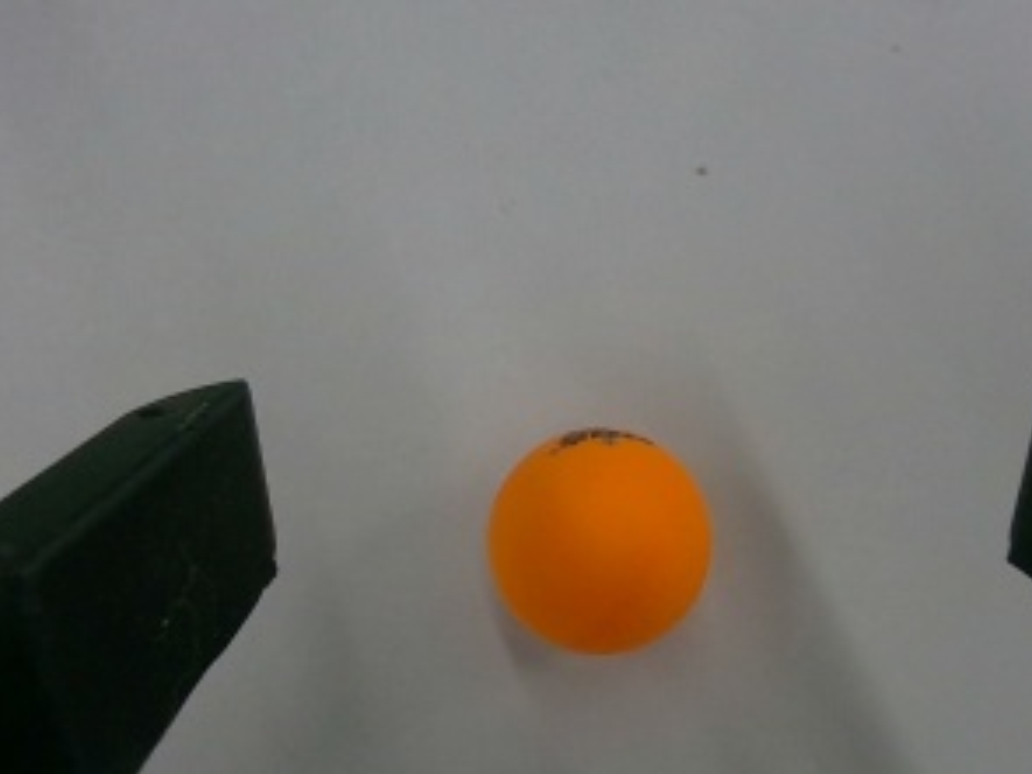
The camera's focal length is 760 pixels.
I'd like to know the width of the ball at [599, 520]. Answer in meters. Best guess: 0.037 meters.
